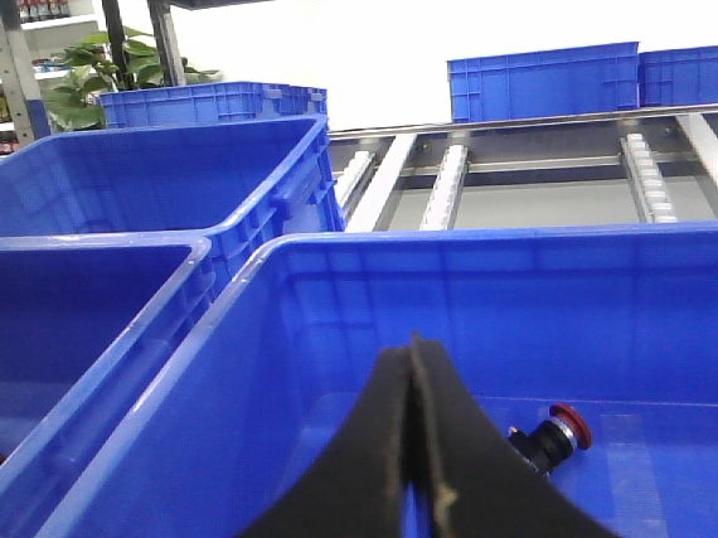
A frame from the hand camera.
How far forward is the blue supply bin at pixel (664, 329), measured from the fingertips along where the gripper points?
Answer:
around 313 millimeters
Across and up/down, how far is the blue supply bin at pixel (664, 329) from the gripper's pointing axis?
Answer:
right 193 millimeters, down 169 millimeters
